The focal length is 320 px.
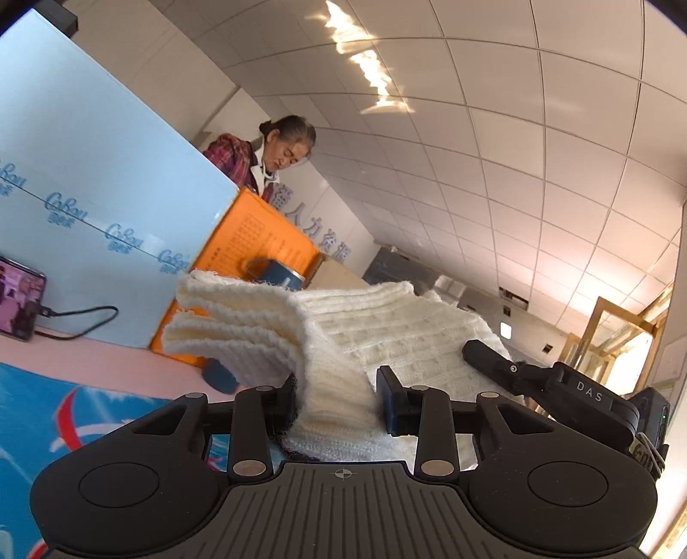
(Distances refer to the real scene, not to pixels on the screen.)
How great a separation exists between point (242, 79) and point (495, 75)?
3036mm

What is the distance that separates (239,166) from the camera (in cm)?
104.4

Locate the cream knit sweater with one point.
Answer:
(344, 340)

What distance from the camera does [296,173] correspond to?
4.605 m

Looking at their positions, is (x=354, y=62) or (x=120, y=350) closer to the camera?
(x=120, y=350)

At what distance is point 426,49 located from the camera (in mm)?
1621

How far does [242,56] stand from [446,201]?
113.12 inches

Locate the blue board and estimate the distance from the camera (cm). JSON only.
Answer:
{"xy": [86, 172], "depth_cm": 22.8}

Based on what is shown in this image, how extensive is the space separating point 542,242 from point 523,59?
2078 millimetres

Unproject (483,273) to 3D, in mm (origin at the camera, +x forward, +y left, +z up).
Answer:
(4573, -2119, 358)

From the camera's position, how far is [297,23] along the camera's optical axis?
187.9cm

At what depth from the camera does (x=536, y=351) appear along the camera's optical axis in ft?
14.626

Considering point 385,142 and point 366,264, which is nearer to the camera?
point 385,142

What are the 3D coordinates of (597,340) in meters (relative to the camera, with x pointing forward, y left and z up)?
(2.540, -2.606, -0.449)

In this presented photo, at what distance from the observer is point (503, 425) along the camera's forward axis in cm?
7.3

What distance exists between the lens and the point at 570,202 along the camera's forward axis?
6.787 ft

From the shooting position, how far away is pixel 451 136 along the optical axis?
237.8 cm

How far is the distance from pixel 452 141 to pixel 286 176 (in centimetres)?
279.2

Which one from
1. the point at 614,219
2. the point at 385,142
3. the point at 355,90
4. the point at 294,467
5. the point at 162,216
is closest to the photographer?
the point at 294,467
